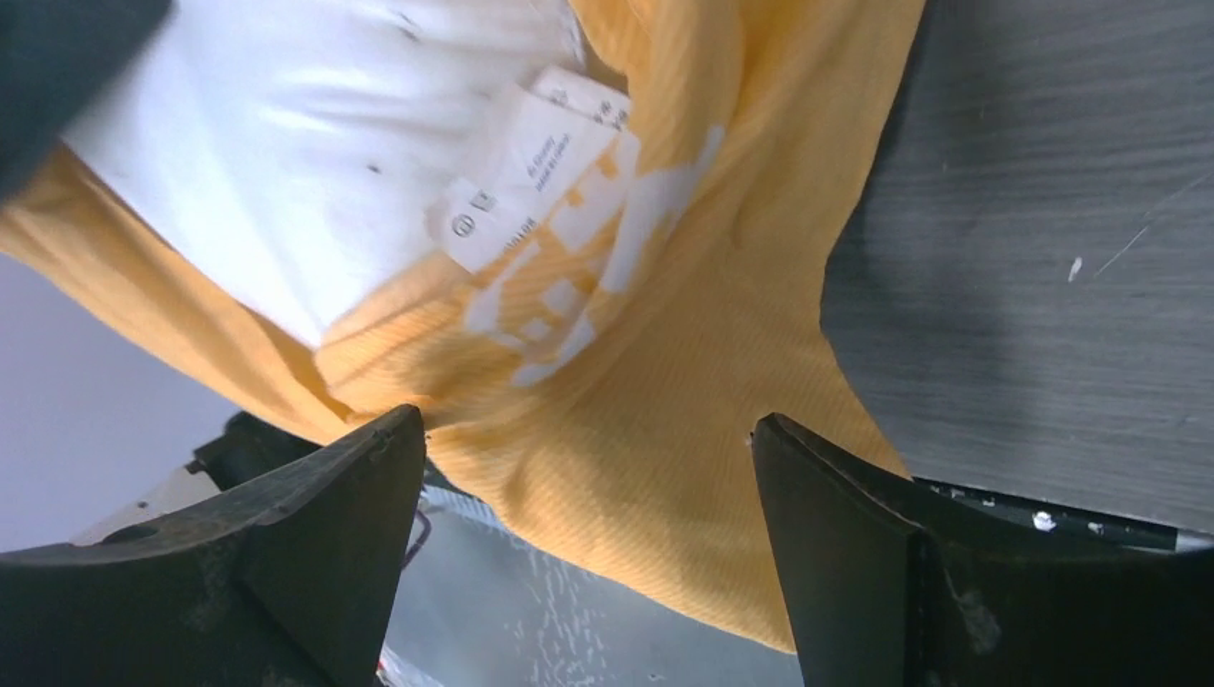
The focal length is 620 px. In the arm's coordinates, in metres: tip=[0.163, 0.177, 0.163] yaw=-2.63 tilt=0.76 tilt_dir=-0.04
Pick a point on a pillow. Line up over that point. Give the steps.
Pillow: pixel (315, 129)
Spot straight below the gripper: (635, 391)
Error right in the image ~ -0.074 m
Error up in the image ~ 0.063 m
Image right, in the arm's axes = (cos(yaw), sin(yaw)) = (cos(-2.63), sin(-2.63)) = (-0.872, -0.490)
Image up, in the arm's axes = (-sin(yaw), cos(yaw)) = (0.490, -0.872)
Move = error right * image right + error up * image up = -0.074 * (-0.872, -0.490) + 0.063 * (0.490, -0.872) = (0.095, -0.019) m
New position = tip + move = (0.163, 0.177) + (0.095, -0.019) = (0.258, 0.158) m
Length of the move = sqrt(0.095**2 + (-0.019)**2) = 0.097 m
Lined up to begin with (within 0.02 m)? 0.097 >= 0.02, so no
